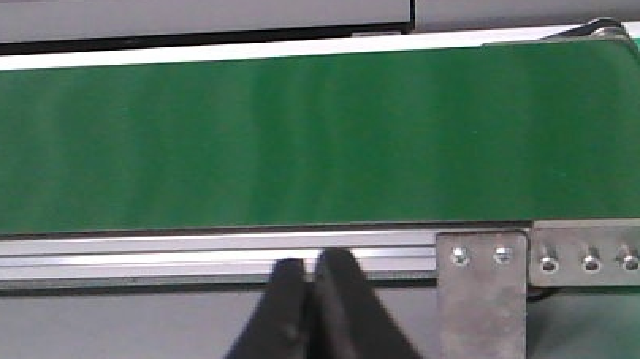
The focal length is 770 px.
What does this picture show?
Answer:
It shows an empty green conveyor belt on a metal frame, with the dark, blurry tips of a gripper at the bottom edge.
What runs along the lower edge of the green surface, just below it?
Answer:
A silver metal rail with lengthwise grooves runs just below it.
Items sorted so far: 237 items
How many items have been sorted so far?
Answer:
237 items
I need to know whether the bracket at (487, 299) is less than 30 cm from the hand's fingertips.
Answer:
yes
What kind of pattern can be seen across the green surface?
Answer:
Faint, wavy bands of lighter and darker green run across it.
